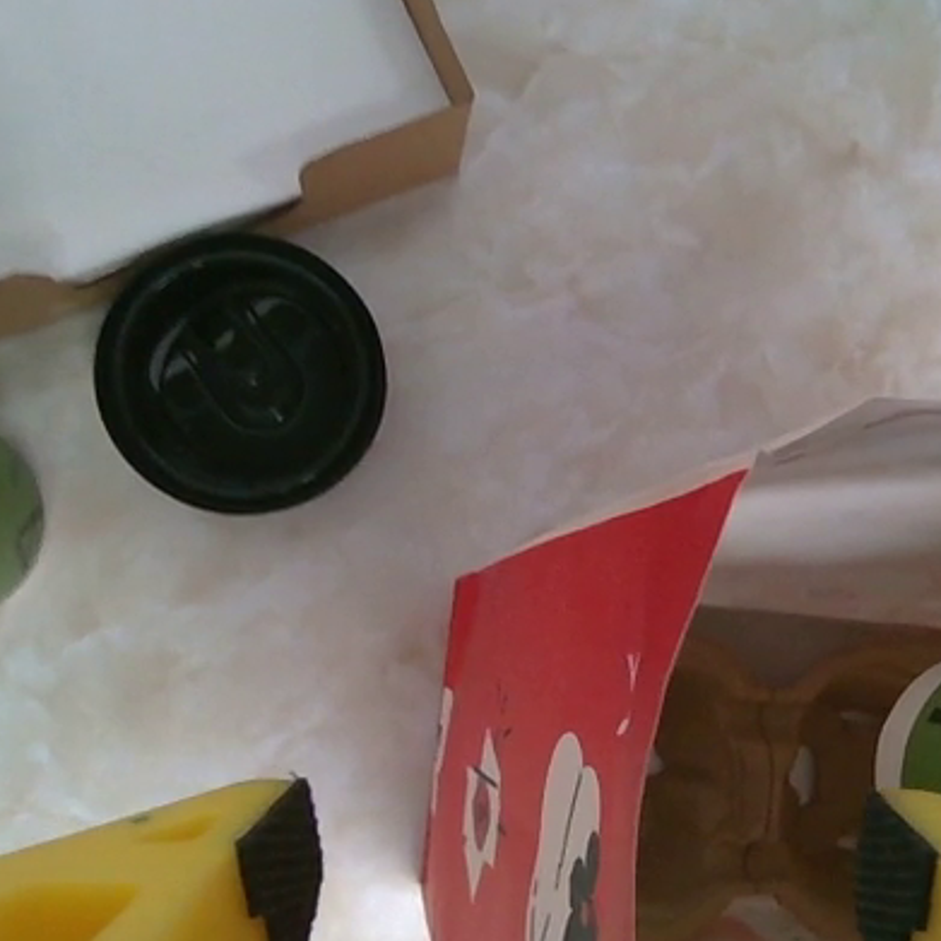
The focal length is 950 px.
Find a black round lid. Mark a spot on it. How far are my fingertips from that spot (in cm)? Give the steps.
Where the fingertips would meet: at (589, 832), depth ≈ 9.4 cm
Black round lid: at (239, 369), depth ≈ 31.6 cm
Ahead = object depth - fingertip depth = 31.6 - 9.4 = 22.2 cm
Right of the fingertips ≈ -11.5 cm
Down from the fingertips ≈ -7.3 cm
Total distance = √(ahead² + right² + down²) = √(22.2² + (-11.5)² + (-7.3)²) = 26.0 cm
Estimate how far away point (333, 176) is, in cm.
31.1
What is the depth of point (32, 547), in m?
0.295
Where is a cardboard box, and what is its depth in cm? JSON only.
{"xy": [119, 70], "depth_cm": 30.8}
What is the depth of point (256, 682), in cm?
32.8
